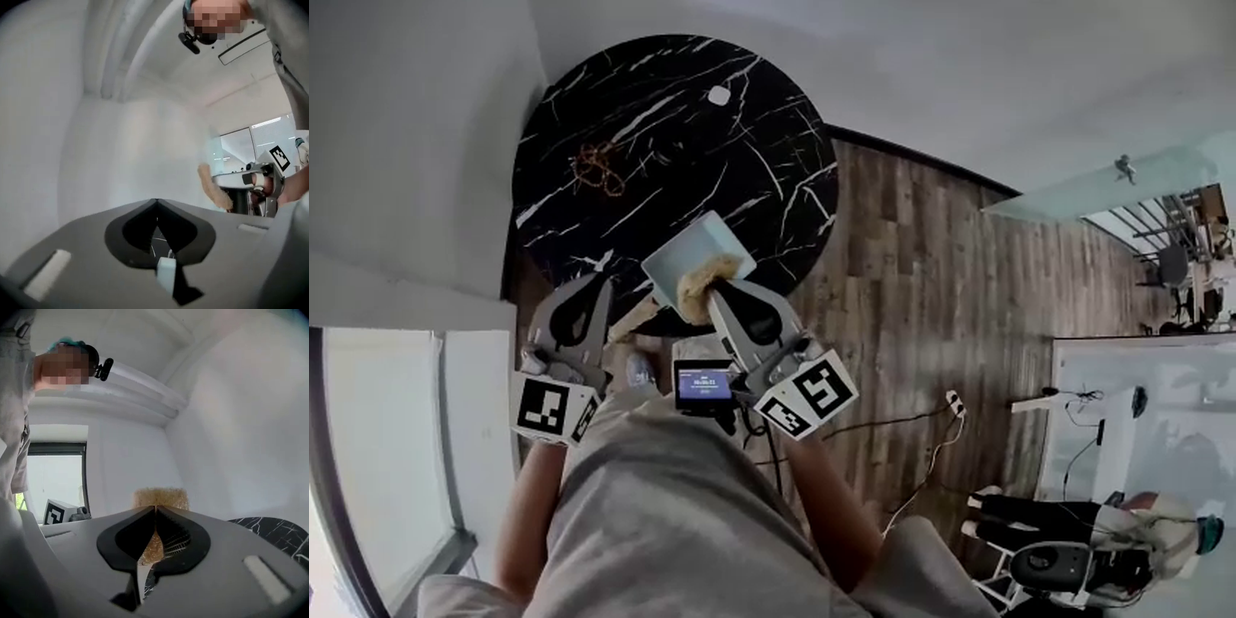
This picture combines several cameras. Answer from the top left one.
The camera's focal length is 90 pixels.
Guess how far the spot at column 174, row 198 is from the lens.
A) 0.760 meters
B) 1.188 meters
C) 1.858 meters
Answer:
B
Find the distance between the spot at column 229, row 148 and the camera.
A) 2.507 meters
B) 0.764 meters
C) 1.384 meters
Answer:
A
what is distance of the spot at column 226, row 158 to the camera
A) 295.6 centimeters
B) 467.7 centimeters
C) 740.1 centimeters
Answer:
A
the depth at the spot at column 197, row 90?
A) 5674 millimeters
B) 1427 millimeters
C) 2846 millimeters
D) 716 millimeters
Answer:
B
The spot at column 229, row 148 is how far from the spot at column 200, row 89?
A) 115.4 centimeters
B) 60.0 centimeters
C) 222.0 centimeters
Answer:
C
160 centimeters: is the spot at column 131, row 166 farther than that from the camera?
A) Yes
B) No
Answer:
B
